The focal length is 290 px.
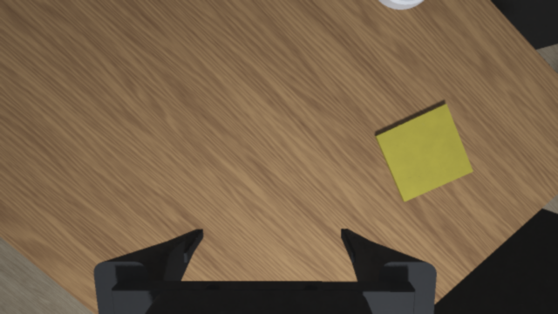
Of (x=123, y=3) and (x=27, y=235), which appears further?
(x=27, y=235)

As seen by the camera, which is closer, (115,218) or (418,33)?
(418,33)

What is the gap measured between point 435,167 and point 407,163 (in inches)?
1.57

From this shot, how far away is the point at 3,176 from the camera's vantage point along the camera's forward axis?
1.398 feet

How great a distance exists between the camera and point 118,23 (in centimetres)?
39.6

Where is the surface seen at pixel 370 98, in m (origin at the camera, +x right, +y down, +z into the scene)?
(0.127, -0.081, 0.405)

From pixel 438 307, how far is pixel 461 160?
0.63m

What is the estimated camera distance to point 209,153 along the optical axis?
16.47 inches

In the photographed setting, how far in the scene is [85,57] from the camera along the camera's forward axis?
1.320 feet

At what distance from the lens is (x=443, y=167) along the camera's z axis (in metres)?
0.41

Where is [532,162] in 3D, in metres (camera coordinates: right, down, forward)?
(0.362, 0.008, 0.414)

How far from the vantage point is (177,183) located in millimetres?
425

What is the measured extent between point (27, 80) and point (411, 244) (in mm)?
600

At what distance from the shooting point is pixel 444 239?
43.1 cm

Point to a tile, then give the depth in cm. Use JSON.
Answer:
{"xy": [424, 153], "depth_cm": 40.7}

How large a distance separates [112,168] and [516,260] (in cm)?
95.1

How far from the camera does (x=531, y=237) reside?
2.505 feet

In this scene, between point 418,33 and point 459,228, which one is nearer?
point 418,33
